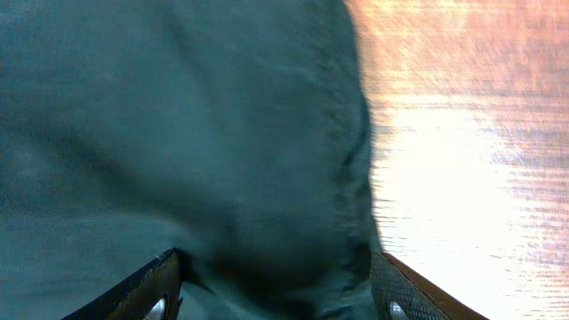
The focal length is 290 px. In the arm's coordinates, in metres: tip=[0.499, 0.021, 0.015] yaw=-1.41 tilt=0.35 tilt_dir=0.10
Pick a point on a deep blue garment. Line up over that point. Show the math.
Deep blue garment: pixel (184, 121)
Where the gripper would land: (280, 242)
Error right in the picture ~ -0.038 m
Error up in the picture ~ 0.048 m
Picture right, in the arm's axes = (cos(yaw), sin(yaw)) = (cos(-1.41), sin(-1.41)) = (0.160, -0.987)
Picture up, in the arm's axes = (-sin(yaw), cos(yaw)) = (0.987, 0.160)
Move = error right * picture right + error up * picture up = -0.038 * (0.160, -0.987) + 0.048 * (0.987, 0.160) = (0.041, 0.045) m
Target = tip + move = (0.499, 0.021) + (0.041, 0.045) = (0.540, 0.066) m
Distance to move = sqrt(0.041**2 + 0.045**2) = 0.061 m
Already lined up (within 0.02 m)? 0.061 >= 0.02, so no
